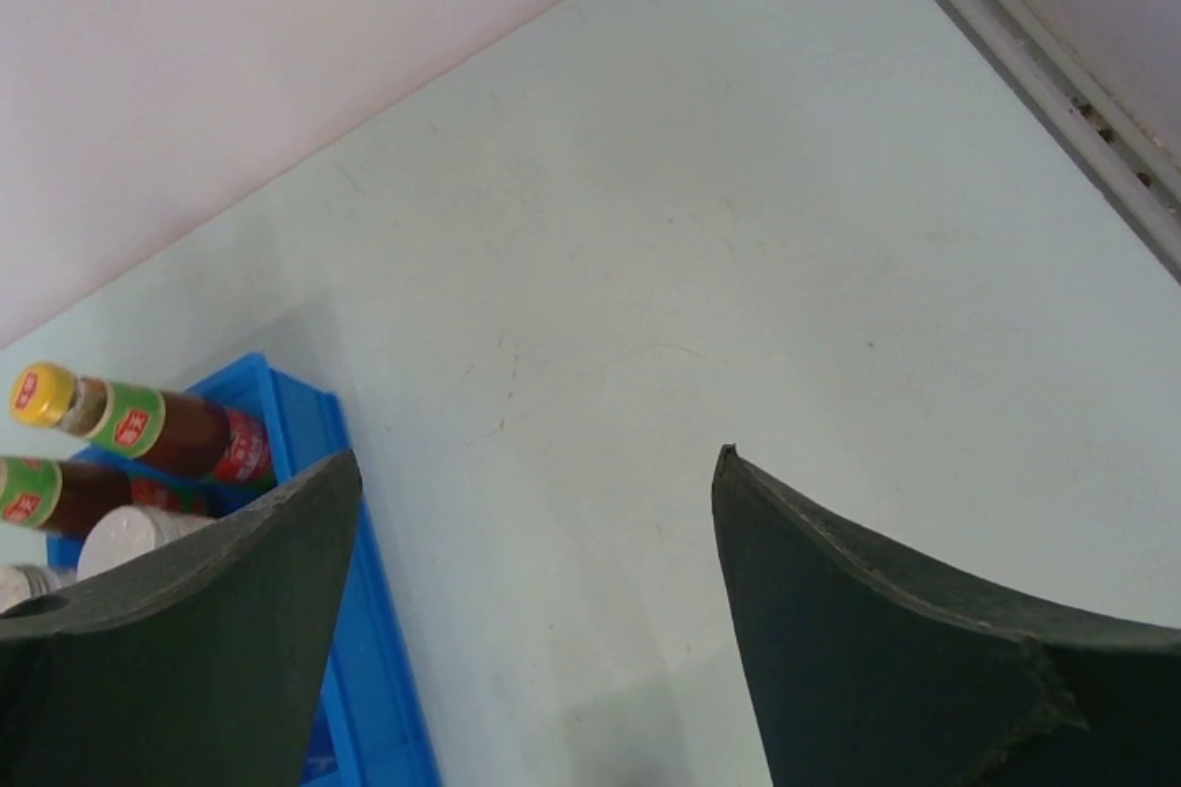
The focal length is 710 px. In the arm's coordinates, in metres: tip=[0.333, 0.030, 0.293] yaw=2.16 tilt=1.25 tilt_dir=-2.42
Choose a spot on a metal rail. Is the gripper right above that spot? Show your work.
Metal rail: pixel (1103, 148)
Where the gripper would land: (720, 575)
Offset right in the picture ≈ 0.234 m
Offset up in the picture ≈ 0.227 m
Picture right, in the arm's axes = (cos(yaw), sin(yaw)) = (cos(2.16), sin(2.16)) = (-0.556, 0.831)
Picture up, in the arm's axes = (-sin(yaw), cos(yaw)) = (-0.831, -0.556)
Move = offset right × picture right + offset up × picture up = 0.234 × (-0.556, 0.831) + 0.227 × (-0.831, -0.556) = (-0.319, 0.068) m
Goal = tip + move = (0.333, 0.030) + (-0.319, 0.068) = (0.014, 0.098) m
Length of the move = √((-0.319)² + 0.068²) = 0.326 m
Lined up (within 0.02 m)? 0.326 ≥ 0.02, so no
